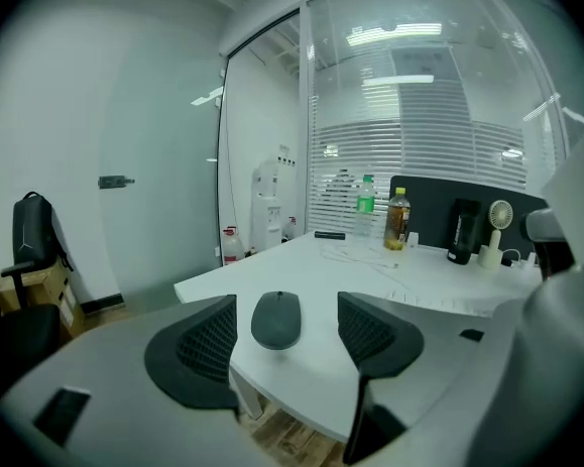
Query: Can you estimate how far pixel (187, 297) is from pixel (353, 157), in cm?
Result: ~72.7 cm
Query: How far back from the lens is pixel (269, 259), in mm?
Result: ~387 mm
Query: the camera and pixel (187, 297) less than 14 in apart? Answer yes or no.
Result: yes
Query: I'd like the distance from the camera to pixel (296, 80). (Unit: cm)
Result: ~213.3 cm
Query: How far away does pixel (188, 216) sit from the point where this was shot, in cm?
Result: ~105.5 cm
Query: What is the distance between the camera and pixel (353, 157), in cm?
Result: ~59.0 cm
